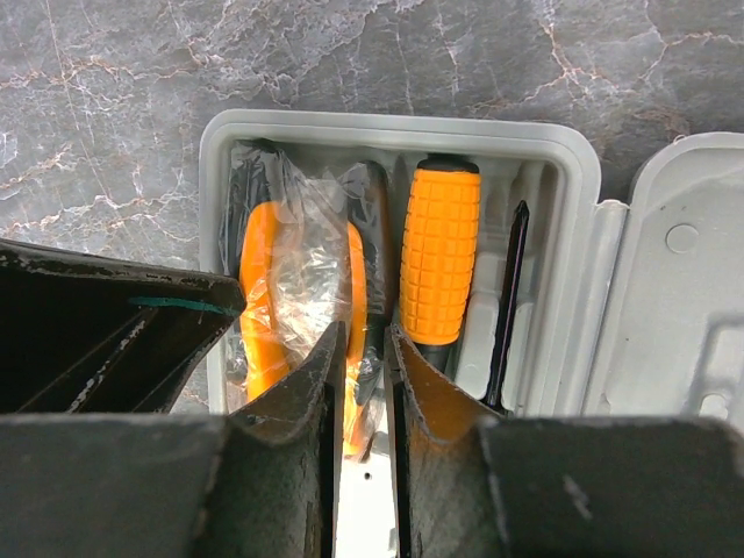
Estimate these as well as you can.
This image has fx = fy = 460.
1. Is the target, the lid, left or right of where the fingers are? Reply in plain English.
For alignment with the lid, the direction of travel is right.
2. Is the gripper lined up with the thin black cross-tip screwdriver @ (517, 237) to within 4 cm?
No
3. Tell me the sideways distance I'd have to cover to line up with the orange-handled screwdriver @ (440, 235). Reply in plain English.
The lateral offset of the orange-handled screwdriver @ (440, 235) from the gripper fingertips is 2.2 cm right.
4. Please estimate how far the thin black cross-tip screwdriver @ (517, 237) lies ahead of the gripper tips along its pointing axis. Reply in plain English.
In the pointing direction, the distance still to close between the jaws and the thin black cross-tip screwdriver @ (517, 237) is 1.4 cm.
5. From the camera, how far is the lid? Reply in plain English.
Relative to the camera, the lid sits at a depth of 14.0 cm.
